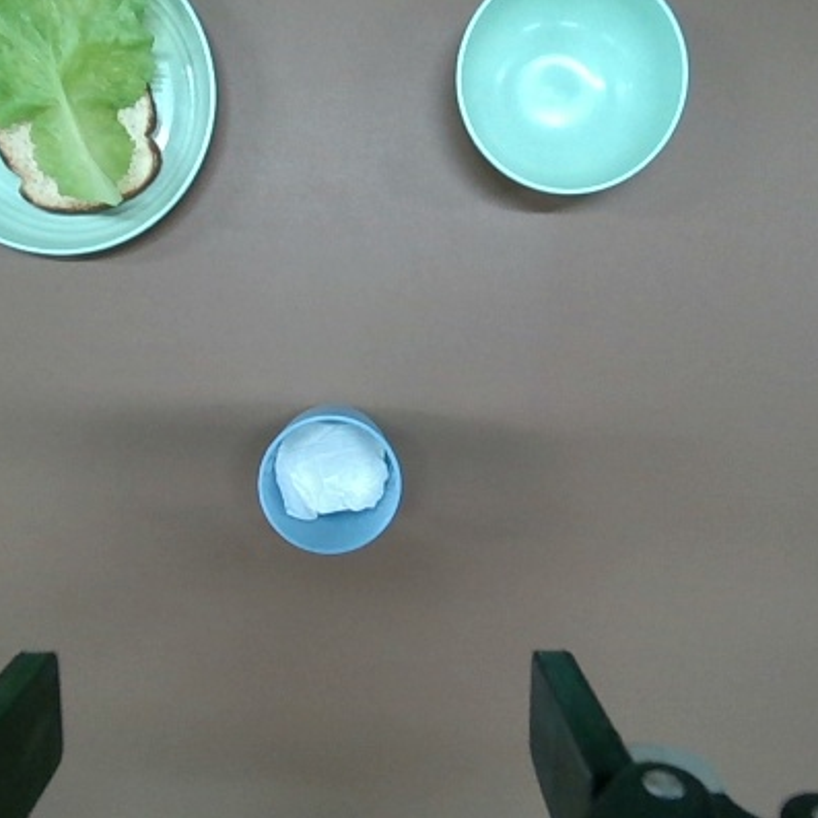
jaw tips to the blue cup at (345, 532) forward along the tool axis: 0.309 metres.
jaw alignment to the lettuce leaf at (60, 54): Left 0.163 metres, then up 0.222 metres.
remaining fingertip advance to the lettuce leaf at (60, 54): 0.333 metres.
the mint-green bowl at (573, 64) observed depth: 0.498 metres.
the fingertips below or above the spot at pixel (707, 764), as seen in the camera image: Above.
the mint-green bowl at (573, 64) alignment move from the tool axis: Right 0.151 metres, then up 0.222 metres.
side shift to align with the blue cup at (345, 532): Right 0.008 metres.
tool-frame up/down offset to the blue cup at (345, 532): Down 0.064 metres.
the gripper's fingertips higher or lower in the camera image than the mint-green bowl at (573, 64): Lower.
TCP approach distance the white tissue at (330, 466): 0.319 metres.
